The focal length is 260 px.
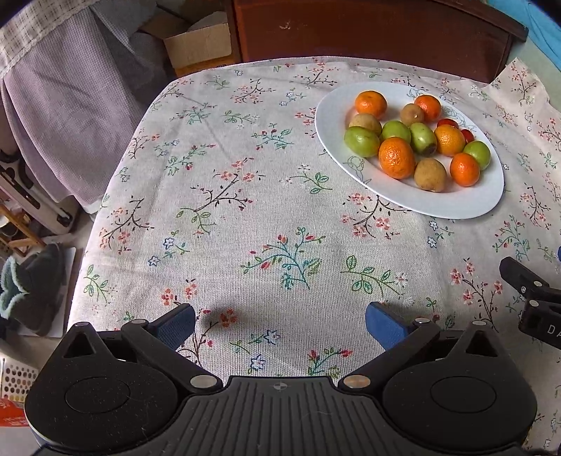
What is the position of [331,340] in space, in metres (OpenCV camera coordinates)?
(0.030, 0.058, 0.146)

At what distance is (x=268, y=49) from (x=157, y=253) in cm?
30.2

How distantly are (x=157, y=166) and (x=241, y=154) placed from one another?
0.279 ft

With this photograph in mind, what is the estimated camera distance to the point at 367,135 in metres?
0.190

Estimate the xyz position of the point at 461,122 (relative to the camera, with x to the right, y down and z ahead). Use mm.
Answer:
(211, -142, 230)

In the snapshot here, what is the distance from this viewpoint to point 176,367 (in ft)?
0.212

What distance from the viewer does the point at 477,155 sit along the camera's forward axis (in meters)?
0.181

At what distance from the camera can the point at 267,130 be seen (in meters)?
0.243

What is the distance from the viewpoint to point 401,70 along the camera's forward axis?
29.8cm

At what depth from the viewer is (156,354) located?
0.229ft

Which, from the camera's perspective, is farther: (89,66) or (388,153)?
(89,66)

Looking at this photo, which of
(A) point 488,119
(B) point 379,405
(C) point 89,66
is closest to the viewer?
(B) point 379,405

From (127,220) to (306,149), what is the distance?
170mm

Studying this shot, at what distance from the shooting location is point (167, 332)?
0.356 feet

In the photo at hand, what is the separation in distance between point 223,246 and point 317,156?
0.373ft

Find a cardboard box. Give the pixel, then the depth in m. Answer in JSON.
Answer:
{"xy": [196, 46], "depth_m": 0.357}

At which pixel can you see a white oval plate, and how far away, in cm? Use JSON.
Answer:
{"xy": [452, 207], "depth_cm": 17.4}

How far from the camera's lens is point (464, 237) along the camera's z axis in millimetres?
171

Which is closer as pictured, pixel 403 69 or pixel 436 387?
pixel 436 387
